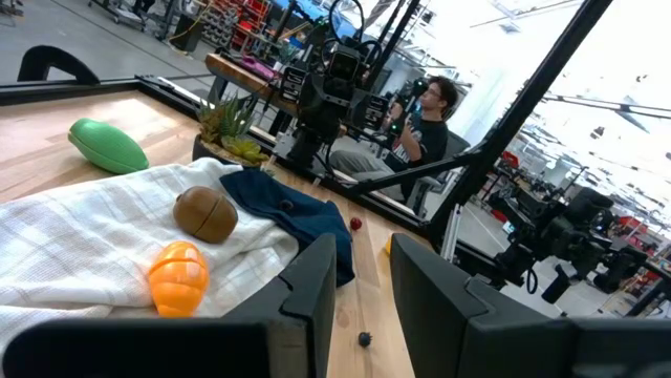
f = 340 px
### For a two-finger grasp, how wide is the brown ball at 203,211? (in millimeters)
65 millimetres

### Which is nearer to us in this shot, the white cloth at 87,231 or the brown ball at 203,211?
the white cloth

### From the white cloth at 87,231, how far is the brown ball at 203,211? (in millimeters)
104 millimetres

